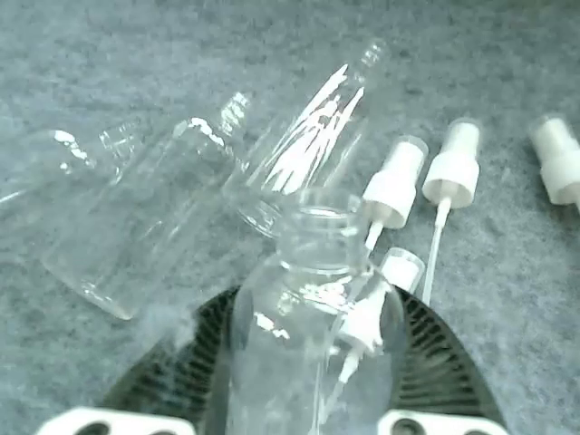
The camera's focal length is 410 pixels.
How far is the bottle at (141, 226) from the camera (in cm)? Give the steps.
Physical size ≈ 12.2 cm
Edges: (81, 294), (244, 113)
Size in the image = √((244 - 81)² + (294 - 113)²) = 244 px
Distance = focal length · physical size / size in the image = 410 · 12.2 / 244 = 20.5 cm
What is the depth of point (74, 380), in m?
0.17
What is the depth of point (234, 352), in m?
0.10
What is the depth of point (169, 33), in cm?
25.0
